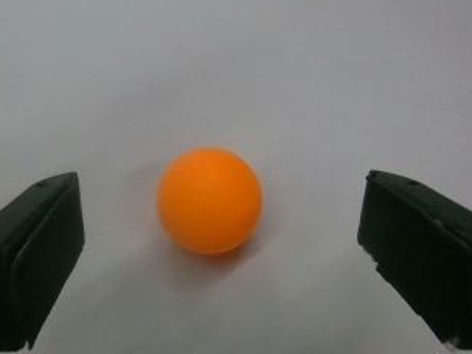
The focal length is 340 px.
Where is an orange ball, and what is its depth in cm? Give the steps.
Pixel: (210, 199)
Opposite edges: (209, 146), (209, 255)
Span in the image = 255 - 146 = 109 px
Real span ≈ 4.0 cm
Distance from the camera = focal length * real span / span in the image = 340 * 4.0 / 109 = 12.5 cm
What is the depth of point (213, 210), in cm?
11.5
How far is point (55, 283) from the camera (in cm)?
7.9
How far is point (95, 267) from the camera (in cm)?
13.6
